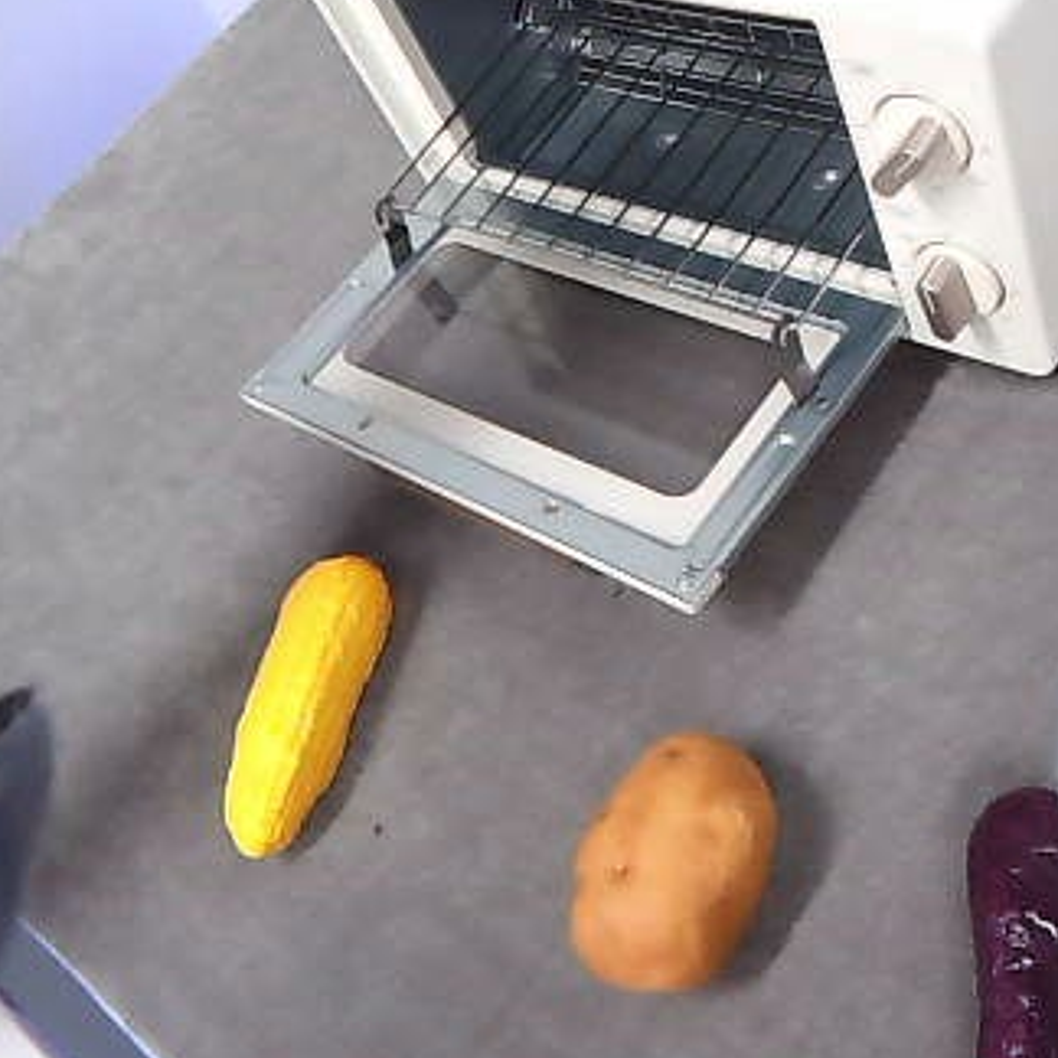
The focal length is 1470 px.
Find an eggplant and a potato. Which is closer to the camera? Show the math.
Eggplant: at (1036, 1000), depth ≈ 44.3 cm
Potato: at (674, 860), depth ≈ 49.4 cm
Comparison: 44.3 < 49.4
Closer: eggplant
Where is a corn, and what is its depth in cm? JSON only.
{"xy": [308, 706], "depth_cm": 61.5}
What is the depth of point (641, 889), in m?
0.492
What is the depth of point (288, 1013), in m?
0.573
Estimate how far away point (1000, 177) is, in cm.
50.8
